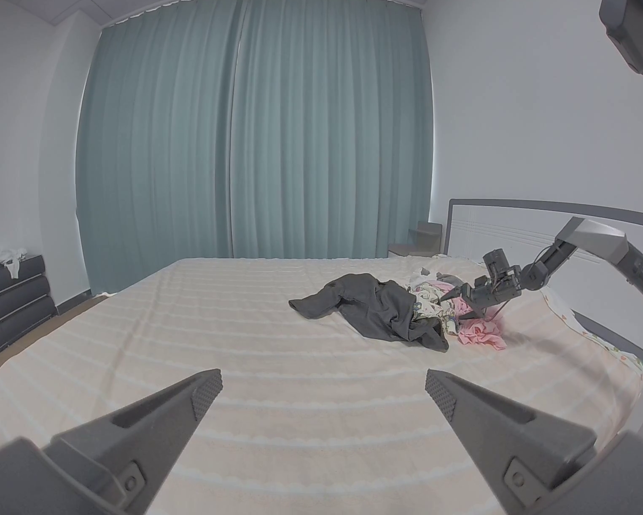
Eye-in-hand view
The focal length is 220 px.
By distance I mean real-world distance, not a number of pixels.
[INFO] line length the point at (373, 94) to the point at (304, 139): 0.70 meters
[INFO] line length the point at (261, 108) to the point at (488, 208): 1.71 meters
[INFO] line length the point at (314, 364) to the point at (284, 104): 1.75 meters
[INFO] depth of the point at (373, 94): 1.52 meters
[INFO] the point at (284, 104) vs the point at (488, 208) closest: the point at (488, 208)
